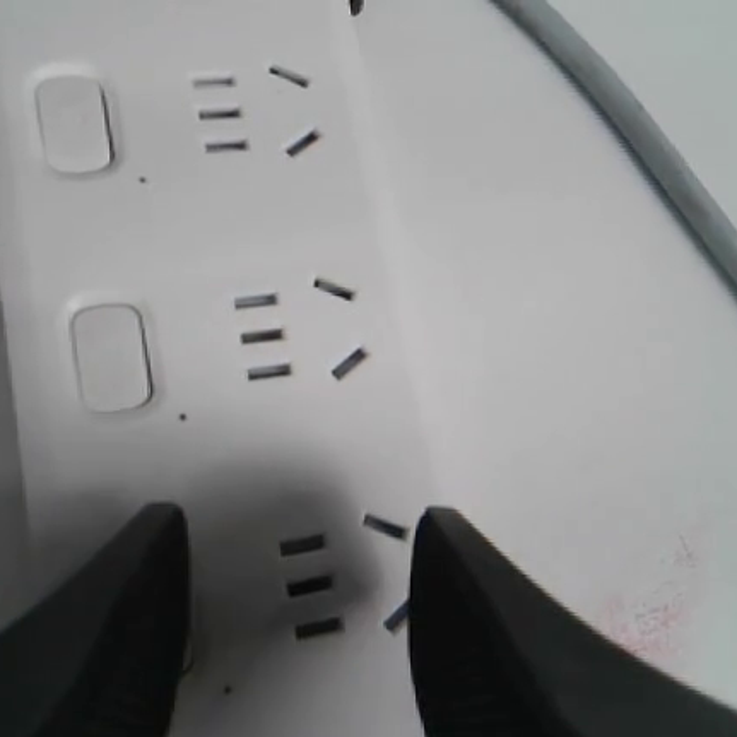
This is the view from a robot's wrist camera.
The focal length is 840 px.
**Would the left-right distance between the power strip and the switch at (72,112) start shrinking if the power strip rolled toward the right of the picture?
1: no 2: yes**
1: no

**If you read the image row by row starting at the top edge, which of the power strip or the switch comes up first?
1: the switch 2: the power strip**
1: the switch

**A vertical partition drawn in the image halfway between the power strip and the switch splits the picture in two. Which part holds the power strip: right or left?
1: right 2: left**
1: right

